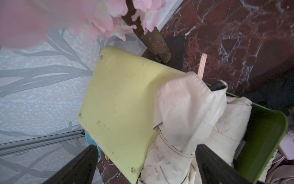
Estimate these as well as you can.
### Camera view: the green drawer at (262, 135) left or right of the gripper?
Right

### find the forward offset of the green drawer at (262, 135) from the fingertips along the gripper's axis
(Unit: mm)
36 mm

